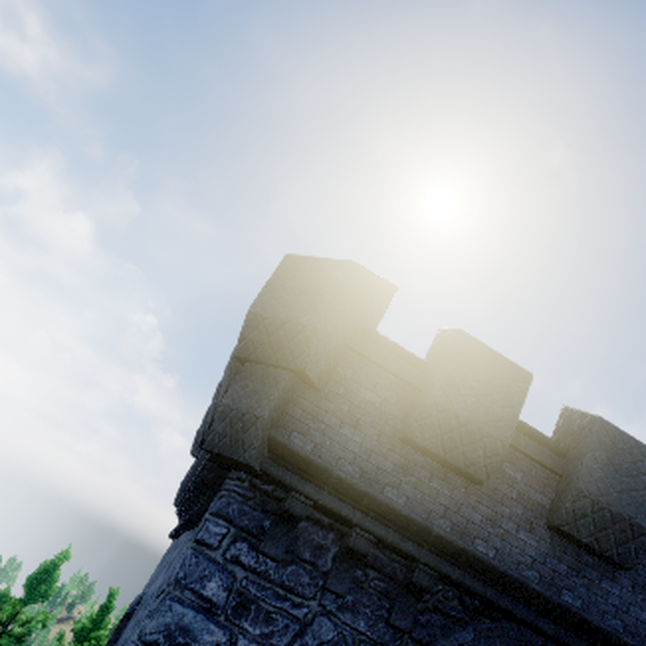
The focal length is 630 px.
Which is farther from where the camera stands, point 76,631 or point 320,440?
point 76,631

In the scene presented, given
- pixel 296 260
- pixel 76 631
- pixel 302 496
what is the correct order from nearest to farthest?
pixel 302 496, pixel 296 260, pixel 76 631

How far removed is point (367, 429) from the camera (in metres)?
8.93

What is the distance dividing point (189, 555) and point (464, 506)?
12.4 ft

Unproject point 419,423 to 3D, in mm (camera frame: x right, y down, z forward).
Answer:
(1371, 1483, 8758)

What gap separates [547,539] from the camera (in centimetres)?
902

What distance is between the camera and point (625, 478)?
9.08 metres

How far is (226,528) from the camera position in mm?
8561

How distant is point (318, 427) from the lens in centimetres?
877

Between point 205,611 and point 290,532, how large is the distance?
137cm

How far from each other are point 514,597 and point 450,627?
98 cm

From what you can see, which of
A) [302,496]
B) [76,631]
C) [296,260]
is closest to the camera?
[302,496]

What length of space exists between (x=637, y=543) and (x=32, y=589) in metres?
30.5

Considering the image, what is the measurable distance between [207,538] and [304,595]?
1.48 meters

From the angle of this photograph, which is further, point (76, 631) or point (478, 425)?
point (76, 631)

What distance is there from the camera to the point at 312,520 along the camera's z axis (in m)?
8.81

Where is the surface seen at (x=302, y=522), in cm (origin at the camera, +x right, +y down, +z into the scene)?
(-24, 280, 877)

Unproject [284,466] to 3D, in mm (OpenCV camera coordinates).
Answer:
(-474, 2006, 8616)

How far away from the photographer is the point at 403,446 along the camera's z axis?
8967mm

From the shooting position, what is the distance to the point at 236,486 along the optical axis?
882cm

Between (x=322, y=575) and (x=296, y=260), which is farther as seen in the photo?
(x=296, y=260)

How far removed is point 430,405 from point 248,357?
2.67m

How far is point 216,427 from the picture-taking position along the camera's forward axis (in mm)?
8867
